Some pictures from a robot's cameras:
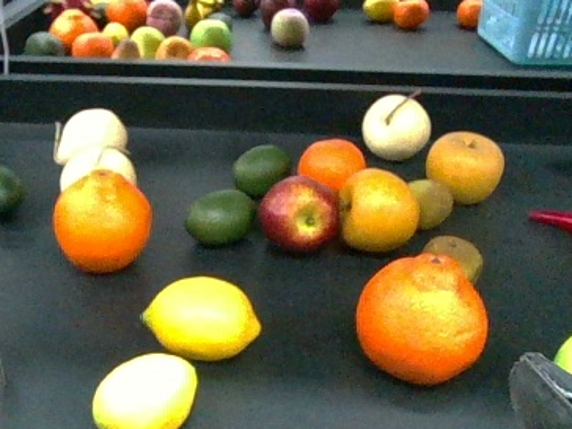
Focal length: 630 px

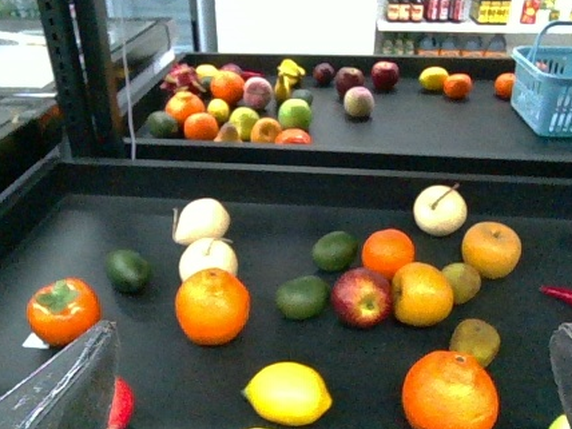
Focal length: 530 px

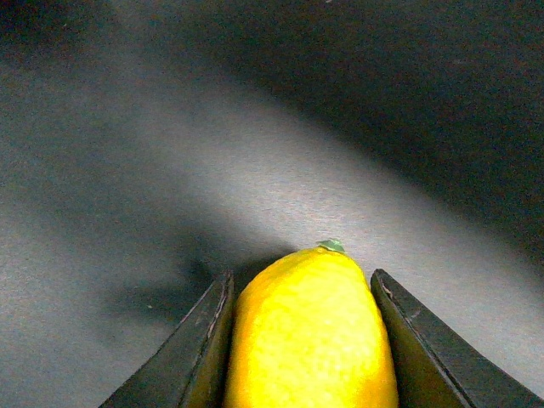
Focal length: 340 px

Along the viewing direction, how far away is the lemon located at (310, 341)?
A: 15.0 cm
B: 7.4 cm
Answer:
B
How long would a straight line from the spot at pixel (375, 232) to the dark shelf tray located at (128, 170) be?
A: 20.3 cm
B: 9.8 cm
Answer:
B
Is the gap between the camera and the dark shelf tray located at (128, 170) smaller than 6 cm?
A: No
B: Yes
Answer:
A
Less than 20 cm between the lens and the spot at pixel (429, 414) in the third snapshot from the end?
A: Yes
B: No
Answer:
B
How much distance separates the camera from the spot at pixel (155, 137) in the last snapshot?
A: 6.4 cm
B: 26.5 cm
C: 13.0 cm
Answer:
C
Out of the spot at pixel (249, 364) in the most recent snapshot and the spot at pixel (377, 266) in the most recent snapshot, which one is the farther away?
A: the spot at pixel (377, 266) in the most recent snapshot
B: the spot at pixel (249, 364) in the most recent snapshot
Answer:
A
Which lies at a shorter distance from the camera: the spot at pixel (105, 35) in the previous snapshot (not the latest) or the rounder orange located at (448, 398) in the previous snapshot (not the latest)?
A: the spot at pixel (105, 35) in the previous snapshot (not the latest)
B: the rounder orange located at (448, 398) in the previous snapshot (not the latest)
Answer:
B
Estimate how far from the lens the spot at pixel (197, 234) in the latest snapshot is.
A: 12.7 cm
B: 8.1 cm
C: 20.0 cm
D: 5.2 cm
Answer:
A
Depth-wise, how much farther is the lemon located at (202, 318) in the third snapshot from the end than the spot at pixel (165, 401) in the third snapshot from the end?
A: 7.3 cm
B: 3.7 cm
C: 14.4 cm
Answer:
A
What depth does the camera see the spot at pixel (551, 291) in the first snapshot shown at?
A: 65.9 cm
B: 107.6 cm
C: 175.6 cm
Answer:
A
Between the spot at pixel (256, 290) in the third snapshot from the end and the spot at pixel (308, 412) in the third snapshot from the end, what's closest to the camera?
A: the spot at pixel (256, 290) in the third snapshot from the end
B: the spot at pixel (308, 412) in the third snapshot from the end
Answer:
B
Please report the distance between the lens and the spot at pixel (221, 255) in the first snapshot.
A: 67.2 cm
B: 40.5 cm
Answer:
A
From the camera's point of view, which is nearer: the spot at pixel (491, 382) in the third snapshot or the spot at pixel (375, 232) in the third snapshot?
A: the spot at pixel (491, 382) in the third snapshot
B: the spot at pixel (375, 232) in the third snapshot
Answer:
A
